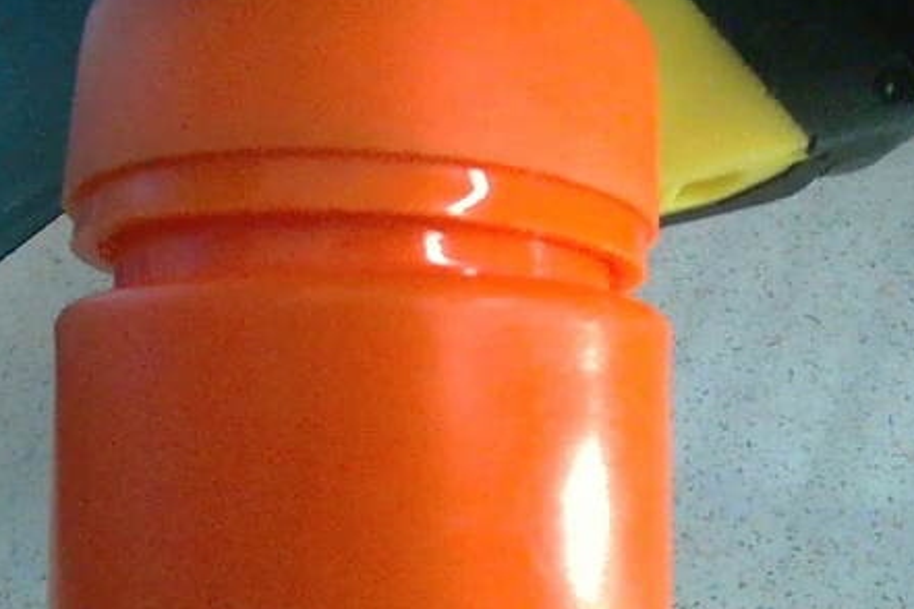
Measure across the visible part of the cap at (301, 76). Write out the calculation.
Real span ≈ 4.4 cm
Edges: (79, 72), (655, 83)
Apparent span = sqrt((655 - 79)^2 + (83 - 72)^2) = 576 px
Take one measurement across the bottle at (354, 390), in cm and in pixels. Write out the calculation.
Real span ≈ 4.5 cm
Edges: (59, 390), (666, 390)
Apparent span = 666 - 59 = 607 px
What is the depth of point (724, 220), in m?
0.478
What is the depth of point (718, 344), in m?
0.413
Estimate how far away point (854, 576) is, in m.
0.323
